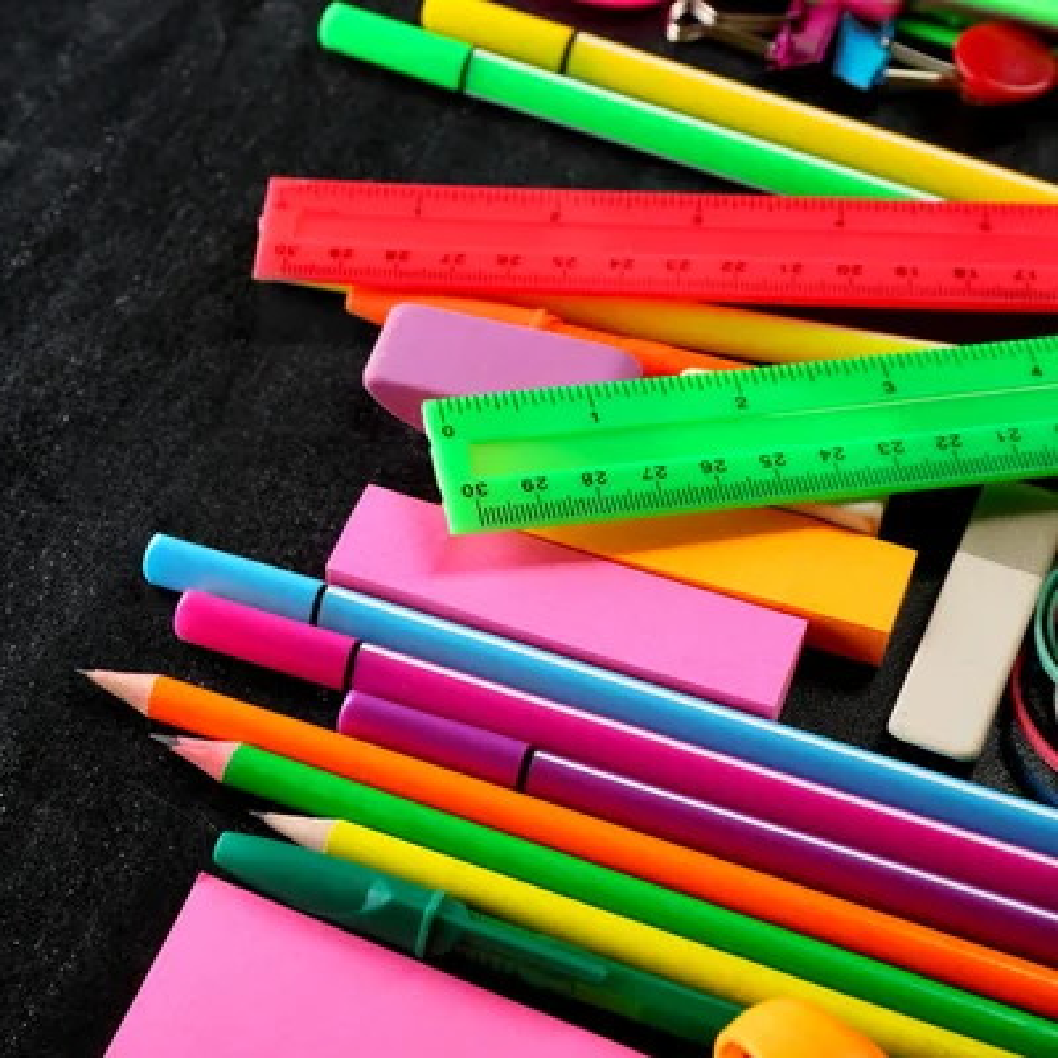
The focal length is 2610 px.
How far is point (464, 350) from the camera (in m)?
0.463
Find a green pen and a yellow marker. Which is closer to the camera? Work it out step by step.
Green pen: pixel (464, 937), depth ≈ 40.5 cm
Yellow marker: pixel (707, 326), depth ≈ 47.1 cm
Comparison: 40.5 < 47.1
Closer to the camera: green pen
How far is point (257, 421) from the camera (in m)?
0.477
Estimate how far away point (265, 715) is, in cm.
43.1
